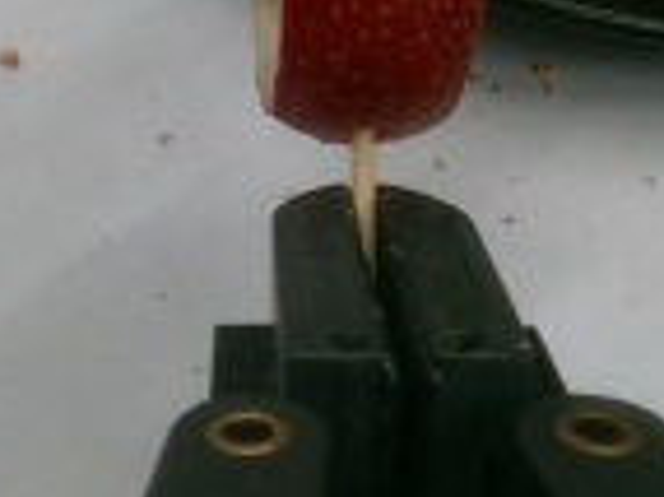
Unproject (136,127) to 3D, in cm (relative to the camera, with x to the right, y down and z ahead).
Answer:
(-3.3, -2.1, 16.9)

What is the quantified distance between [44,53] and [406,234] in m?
0.105

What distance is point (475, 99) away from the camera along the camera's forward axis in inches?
7.24

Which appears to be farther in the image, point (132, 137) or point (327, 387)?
point (132, 137)

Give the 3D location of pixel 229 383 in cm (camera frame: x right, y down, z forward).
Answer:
(-0.9, 1.1, 8.6)

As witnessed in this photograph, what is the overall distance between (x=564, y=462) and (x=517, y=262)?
98 mm

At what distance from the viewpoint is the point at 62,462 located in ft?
0.448

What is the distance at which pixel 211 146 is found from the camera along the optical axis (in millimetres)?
169

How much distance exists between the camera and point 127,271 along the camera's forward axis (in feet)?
0.505

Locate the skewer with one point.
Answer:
(359,169)

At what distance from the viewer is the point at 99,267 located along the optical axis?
154 mm

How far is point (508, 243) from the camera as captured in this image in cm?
16.8

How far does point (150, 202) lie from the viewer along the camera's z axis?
161 mm

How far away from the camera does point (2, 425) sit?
0.138m

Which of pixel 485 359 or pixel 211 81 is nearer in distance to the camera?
pixel 485 359

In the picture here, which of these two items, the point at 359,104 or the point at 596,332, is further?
the point at 596,332

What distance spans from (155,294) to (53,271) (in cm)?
1.6

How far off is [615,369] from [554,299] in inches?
0.55
